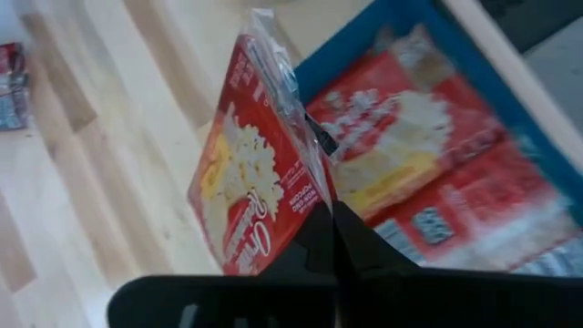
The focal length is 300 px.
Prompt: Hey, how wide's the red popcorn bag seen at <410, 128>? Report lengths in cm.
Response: 10.4 centimeters

